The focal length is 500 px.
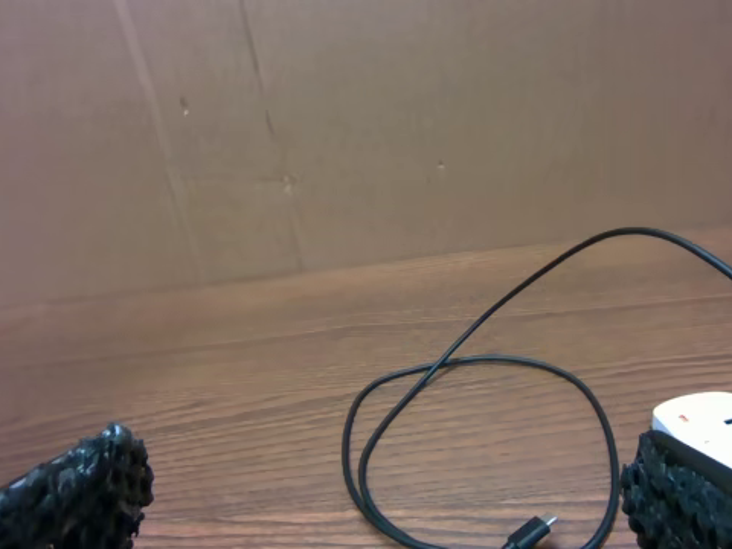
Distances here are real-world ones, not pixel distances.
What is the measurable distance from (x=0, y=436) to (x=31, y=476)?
0.484m

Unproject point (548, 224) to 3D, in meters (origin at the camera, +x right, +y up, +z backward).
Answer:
(0.226, 0.061, -0.601)

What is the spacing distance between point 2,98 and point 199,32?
0.869 feet

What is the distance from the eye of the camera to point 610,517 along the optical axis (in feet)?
0.870

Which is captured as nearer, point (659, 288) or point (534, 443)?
point (534, 443)

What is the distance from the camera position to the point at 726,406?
0.289 meters

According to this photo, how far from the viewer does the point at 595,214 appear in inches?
23.15

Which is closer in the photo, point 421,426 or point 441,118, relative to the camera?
point 421,426

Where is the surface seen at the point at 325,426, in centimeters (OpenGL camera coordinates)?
(-3.1, -11.7, -38.4)

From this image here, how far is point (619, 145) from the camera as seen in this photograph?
551mm

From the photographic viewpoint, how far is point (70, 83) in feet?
1.971

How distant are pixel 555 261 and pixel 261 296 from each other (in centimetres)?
35.0

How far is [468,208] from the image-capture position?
60.4 cm

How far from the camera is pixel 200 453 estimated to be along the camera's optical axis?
38.4 centimetres

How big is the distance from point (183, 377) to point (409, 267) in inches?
11.17

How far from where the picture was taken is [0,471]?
0.411m

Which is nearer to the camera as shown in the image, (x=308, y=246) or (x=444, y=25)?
(x=444, y=25)
